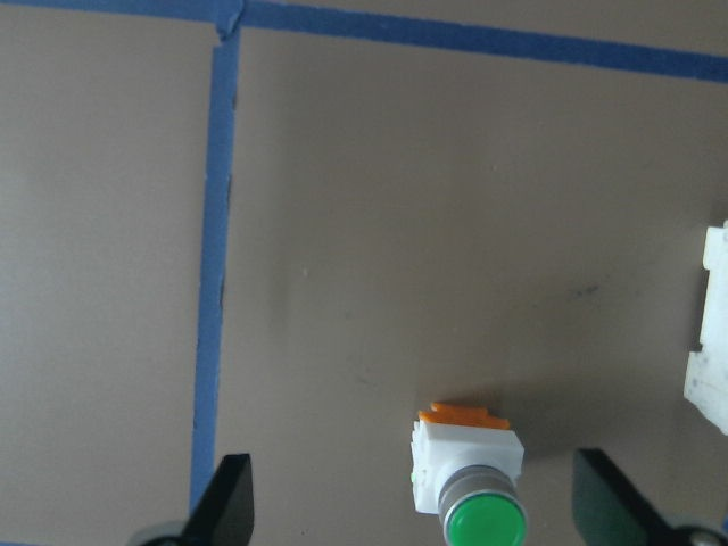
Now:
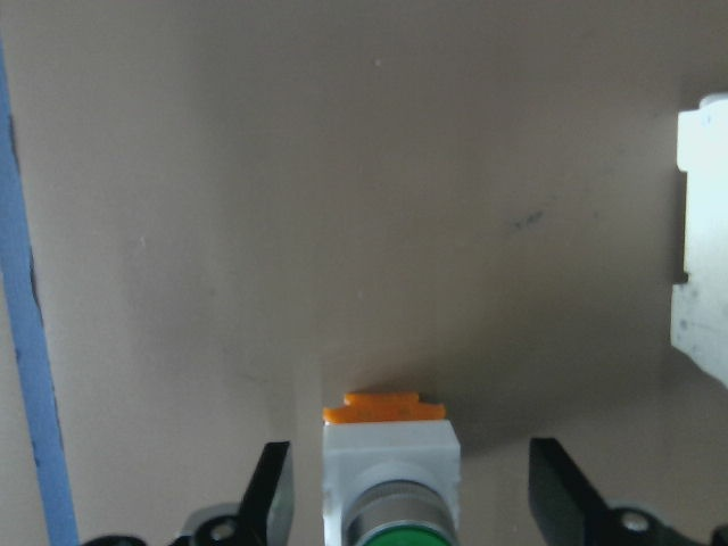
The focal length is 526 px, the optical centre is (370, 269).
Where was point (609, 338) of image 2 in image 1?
[636, 386]
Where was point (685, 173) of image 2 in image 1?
[708, 271]
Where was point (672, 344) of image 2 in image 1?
[685, 396]
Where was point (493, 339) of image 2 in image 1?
[548, 375]
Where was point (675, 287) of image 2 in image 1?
[691, 353]
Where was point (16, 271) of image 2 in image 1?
[210, 282]
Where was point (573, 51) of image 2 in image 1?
[634, 174]
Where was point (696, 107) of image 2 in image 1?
[721, 225]
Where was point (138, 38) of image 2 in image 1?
[327, 132]
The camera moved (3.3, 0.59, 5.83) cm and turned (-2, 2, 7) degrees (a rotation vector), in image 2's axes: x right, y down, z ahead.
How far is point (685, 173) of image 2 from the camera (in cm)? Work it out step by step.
Same point in image 1: (708, 271)
Lens distortion: small
Without the rotation = (708, 271) rotated by (2, -2, -7) degrees = (680, 214)
Shift in y = 214 - 173 = 41 px
Pixels from centre = 214 - 269 = -55 px
Depth = (focal length * move down - pixels from centre * move ahead) / shift = (526 * 0.59 - (-55) * 5.83) / 41 = (310.34 - (-320.65)) / 41 = 630.99 / 41 = 15.4 cm
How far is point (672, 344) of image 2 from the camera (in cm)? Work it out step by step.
Same point in image 1: (685, 396)
Lens distortion: small
Without the rotation = (685, 396) rotated by (2, -2, -7) degrees = (670, 337)
Shift in y = 337 - 344 = -7 px, too small to triangulate
Estimated depth ≈ 17.0 cm
